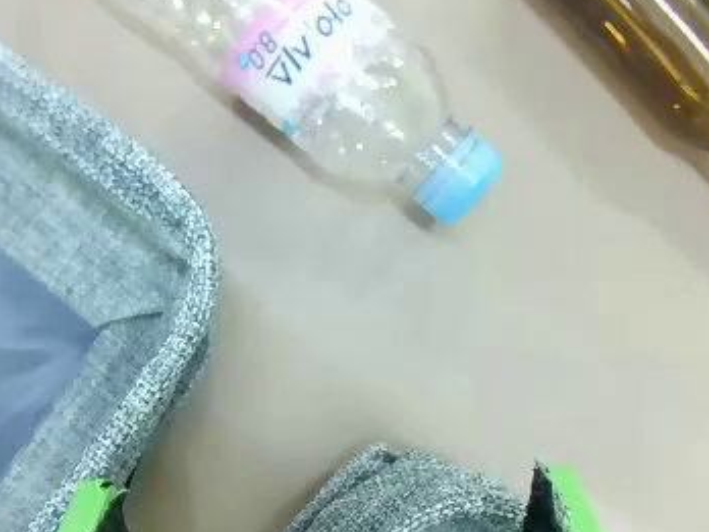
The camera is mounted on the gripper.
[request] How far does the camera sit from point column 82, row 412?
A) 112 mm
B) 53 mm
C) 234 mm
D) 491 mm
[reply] C)
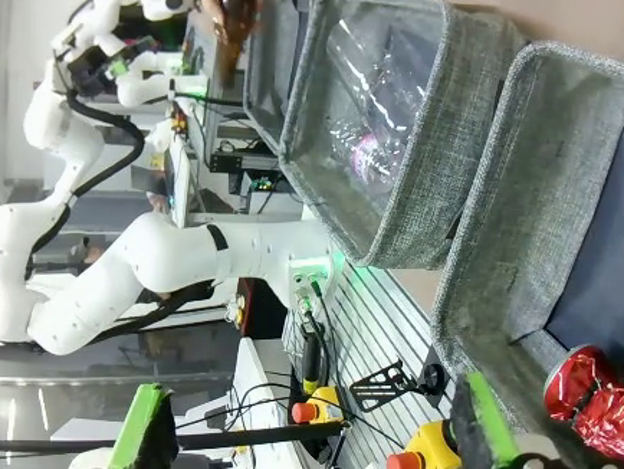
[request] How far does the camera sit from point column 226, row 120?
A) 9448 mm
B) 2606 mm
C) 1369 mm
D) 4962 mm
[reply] B)
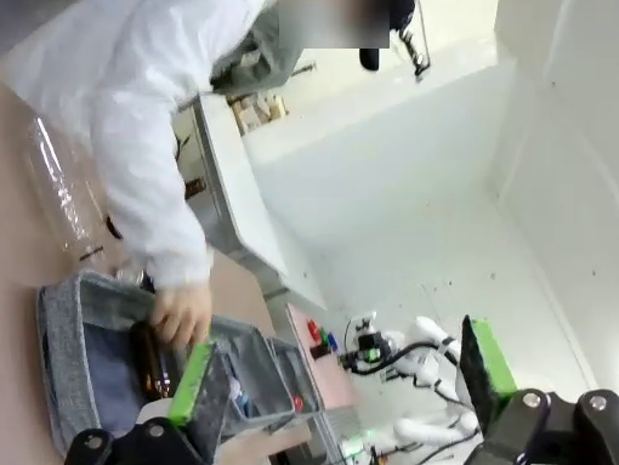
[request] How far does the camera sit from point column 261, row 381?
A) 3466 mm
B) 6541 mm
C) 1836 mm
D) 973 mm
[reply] D)
